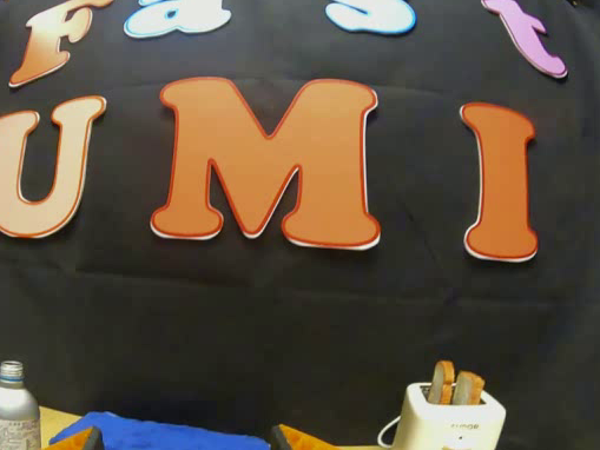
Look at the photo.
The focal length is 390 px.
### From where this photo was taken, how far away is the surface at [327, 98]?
0.627 m.

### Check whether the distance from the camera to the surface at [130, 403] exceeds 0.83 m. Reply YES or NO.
NO.

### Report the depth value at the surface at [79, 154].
0.622 m.

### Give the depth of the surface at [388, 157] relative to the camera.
0.605 m.

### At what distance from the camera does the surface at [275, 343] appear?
0.577 m.

